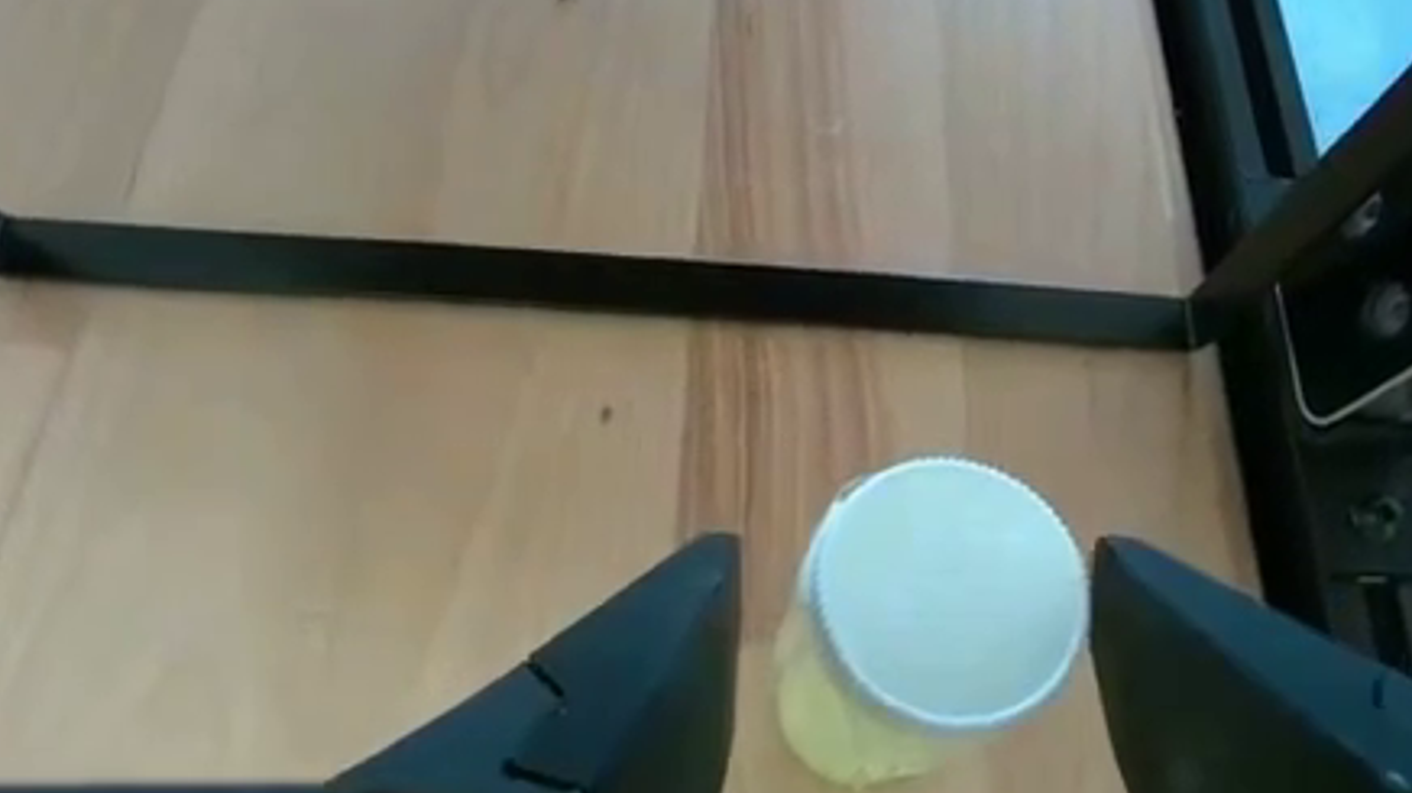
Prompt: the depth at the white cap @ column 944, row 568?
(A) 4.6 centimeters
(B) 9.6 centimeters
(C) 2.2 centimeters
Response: B

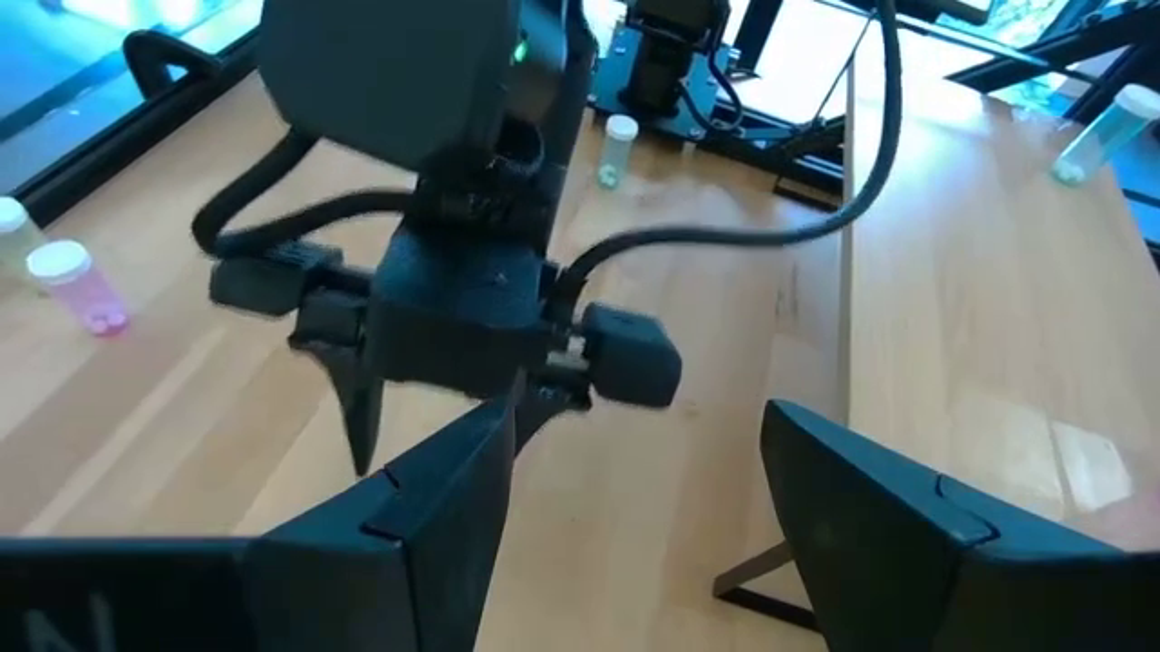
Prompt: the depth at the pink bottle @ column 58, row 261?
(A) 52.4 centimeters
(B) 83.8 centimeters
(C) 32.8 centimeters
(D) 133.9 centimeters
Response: C

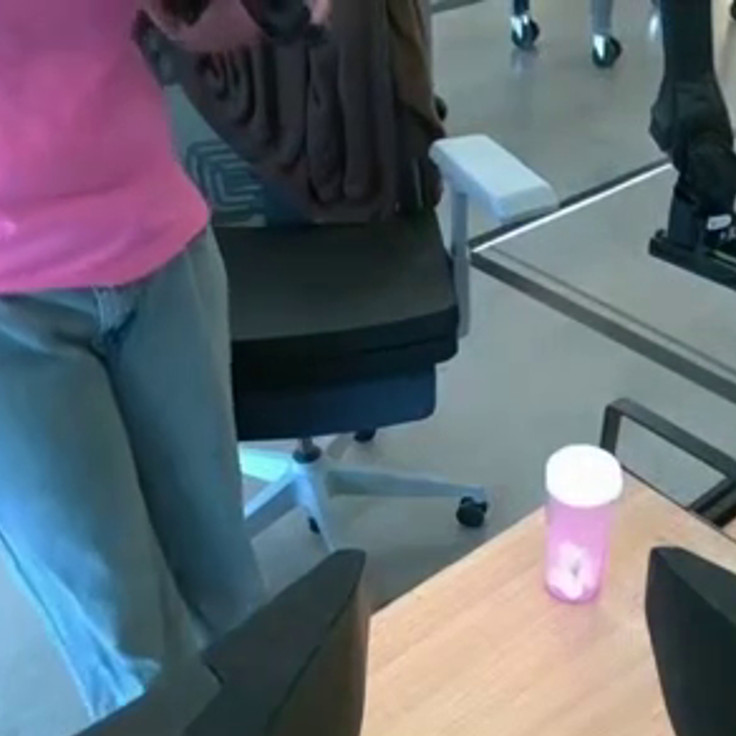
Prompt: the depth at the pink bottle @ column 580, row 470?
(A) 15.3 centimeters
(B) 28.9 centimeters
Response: B

